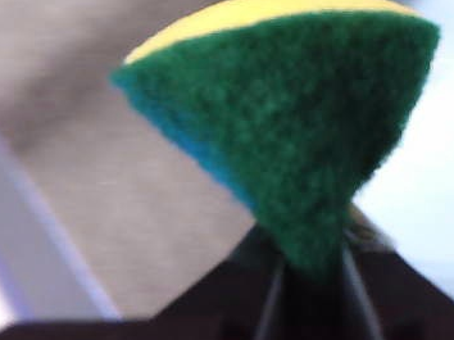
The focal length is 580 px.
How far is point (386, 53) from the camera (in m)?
0.091
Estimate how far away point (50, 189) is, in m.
0.393
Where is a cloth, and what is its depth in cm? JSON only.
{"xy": [290, 126], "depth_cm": 8.9}
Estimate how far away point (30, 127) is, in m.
0.419
